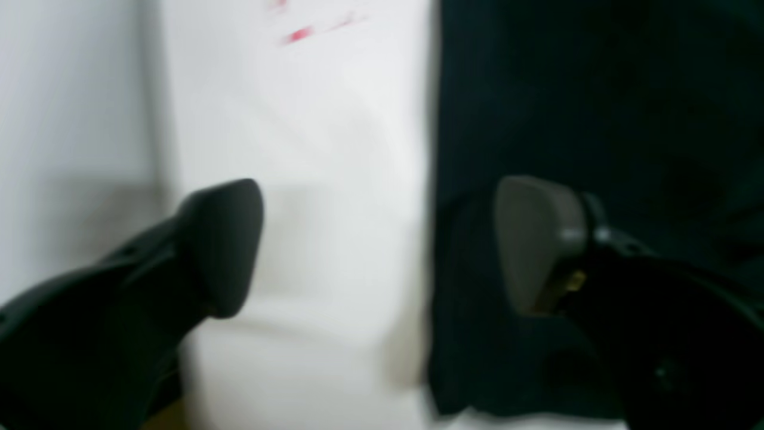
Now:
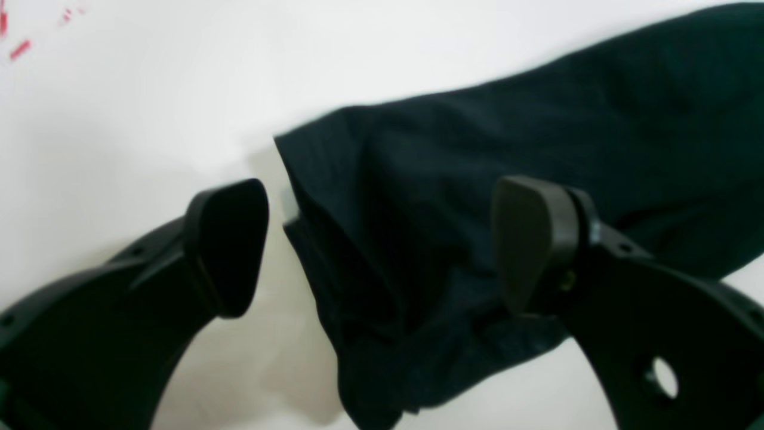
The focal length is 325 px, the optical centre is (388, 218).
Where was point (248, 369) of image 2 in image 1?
[387, 349]
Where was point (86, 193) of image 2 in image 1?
[311, 186]
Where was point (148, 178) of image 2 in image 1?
[356, 188]
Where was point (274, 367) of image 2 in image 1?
[408, 355]
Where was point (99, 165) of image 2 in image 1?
[325, 168]
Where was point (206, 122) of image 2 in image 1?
[410, 158]
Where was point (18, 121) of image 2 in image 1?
[278, 122]
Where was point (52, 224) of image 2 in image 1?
[283, 200]
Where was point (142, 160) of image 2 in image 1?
[355, 174]
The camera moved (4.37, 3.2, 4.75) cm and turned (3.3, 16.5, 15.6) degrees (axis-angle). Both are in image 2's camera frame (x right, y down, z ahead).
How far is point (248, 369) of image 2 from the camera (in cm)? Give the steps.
Same point in image 1: (387, 349)
Lens distortion: small
Without the rotation = (387, 349) rotated by (-3.3, -16.5, -15.6) degrees = (331, 383)
Disparity in x = 331 - 248 = 83 px
Pixels from centre = 331 - 388 = -57 px
Depth = (focal length * move right - pixels from centre * move ahead) / disparity = (325 * 4.37 - (-57) * 4.75) / 83 = (1420.25 - (-270.75)) / 83 = 1691 / 83 = 20.4 cm
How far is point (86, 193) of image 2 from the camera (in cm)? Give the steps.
Same point in image 1: (311, 186)
Lens distortion: small
Without the rotation = (311, 186) rotated by (-3.3, -16.5, -15.6) degrees = (199, 240)
Disparity in x = 199 - 86 = 113 px
Pixels from centre = 199 - 388 = -189 px
Depth = (focal length * move right - pixels from centre * move ahead) / disparity = (325 * 4.37 - (-189) * 4.75) / 113 = (1420.25 - (-897.75)) / 113 = 2318 / 113 = 20.5 cm
